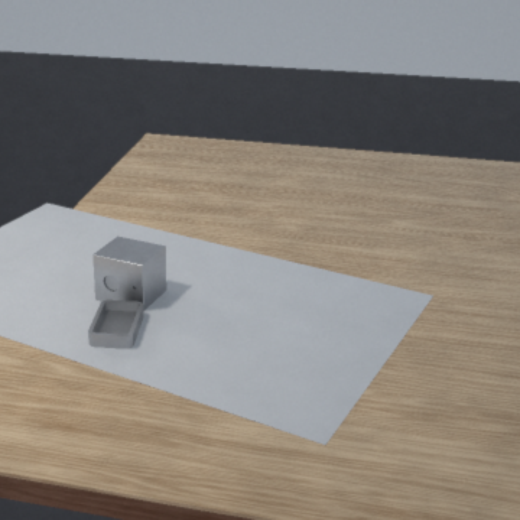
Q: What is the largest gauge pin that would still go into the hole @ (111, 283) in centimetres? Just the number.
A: 2.2
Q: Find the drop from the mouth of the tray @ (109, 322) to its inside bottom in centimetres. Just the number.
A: 1.1
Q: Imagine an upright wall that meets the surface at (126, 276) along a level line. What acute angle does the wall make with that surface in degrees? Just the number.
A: 1
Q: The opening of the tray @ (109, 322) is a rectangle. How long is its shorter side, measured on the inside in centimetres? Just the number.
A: 4.1
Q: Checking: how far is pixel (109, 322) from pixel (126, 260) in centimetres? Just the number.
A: 7.6
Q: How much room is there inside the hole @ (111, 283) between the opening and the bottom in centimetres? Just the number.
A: 0.4
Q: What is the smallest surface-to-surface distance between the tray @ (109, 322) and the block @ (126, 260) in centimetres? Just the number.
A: 0.7
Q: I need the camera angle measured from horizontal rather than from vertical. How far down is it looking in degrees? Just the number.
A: 26
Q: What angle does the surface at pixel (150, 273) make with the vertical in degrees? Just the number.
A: 0
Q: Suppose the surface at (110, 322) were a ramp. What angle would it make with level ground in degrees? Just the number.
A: 1
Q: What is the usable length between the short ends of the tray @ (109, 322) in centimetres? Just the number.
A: 7.1
